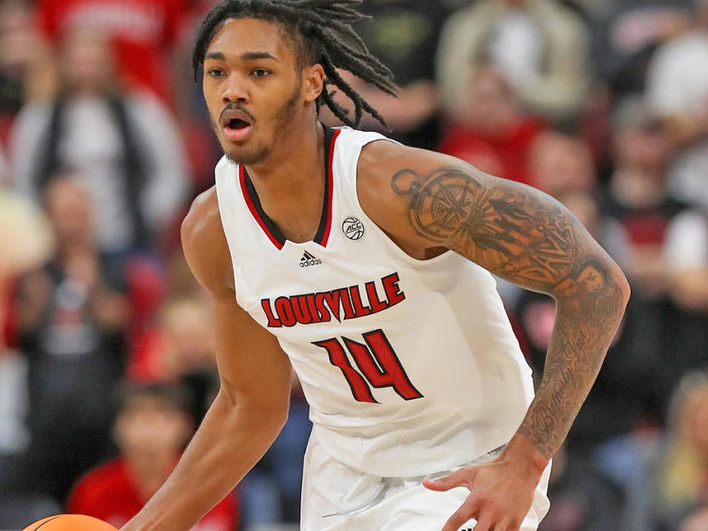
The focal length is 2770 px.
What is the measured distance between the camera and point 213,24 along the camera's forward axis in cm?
742

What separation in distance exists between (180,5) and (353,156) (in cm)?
1240

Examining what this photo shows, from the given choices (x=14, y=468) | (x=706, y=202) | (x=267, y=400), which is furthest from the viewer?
(x=706, y=202)

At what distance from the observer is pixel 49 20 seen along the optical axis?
19.4 metres

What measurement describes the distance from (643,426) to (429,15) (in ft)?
15.0

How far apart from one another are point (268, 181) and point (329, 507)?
3.37 feet

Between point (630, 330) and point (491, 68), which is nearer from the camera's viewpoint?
point (630, 330)

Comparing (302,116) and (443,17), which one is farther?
(443,17)

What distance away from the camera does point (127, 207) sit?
17542mm

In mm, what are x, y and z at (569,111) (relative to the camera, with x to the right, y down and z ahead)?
(1416, -1011, 18177)

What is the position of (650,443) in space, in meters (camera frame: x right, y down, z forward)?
(1.50, 0.90, 13.98)

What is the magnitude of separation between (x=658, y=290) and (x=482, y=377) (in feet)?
25.2

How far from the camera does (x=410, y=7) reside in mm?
18251

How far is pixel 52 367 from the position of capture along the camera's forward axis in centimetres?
1503

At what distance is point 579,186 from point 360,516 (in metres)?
8.42

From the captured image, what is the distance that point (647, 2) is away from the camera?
2021 cm

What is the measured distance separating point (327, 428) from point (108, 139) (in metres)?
9.72

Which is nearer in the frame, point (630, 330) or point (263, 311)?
point (263, 311)

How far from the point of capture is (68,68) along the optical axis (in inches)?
693

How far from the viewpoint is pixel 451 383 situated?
7.60 meters

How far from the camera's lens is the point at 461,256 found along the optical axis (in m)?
7.49

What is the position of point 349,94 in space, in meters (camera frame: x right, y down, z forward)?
(-0.01, -0.49, 7.88)

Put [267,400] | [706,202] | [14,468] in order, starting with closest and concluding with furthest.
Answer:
[267,400], [14,468], [706,202]
